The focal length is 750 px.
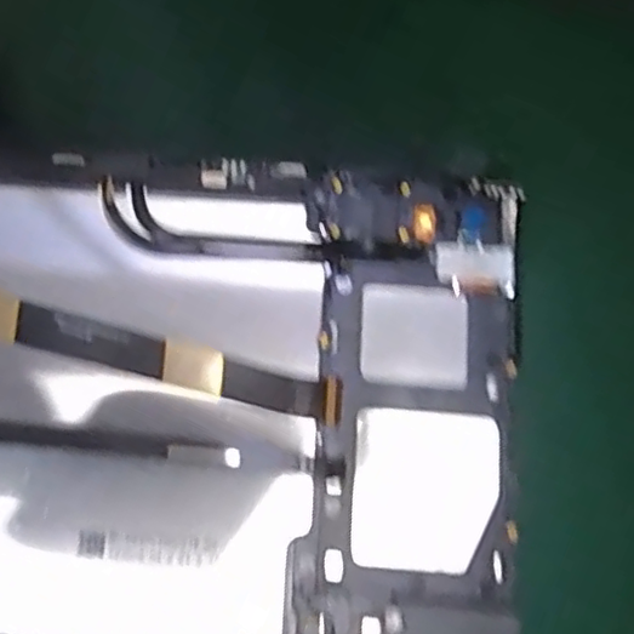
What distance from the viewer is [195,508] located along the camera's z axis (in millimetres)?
214

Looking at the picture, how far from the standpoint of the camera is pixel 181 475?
21.3 centimetres

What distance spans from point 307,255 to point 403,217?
3.2cm

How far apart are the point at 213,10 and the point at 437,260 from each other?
13.1cm

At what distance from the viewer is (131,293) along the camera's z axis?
0.22 metres

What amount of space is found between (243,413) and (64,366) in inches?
2.18

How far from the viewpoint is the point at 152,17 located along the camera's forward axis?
0.922 feet

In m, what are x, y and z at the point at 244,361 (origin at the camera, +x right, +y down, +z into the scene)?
(-0.023, 0.013, 0.225)

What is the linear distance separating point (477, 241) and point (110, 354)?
117mm

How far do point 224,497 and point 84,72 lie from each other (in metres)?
0.19

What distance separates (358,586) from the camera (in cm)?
21.6

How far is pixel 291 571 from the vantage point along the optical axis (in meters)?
0.21

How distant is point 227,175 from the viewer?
230mm

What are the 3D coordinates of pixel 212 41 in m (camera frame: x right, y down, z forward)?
(-0.041, -0.108, 0.284)

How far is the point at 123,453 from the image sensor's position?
21.3cm

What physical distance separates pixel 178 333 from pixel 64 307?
3.6cm

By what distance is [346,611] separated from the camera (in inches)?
8.39

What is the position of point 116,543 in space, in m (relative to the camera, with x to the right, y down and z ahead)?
(-0.058, 0.065, 0.212)
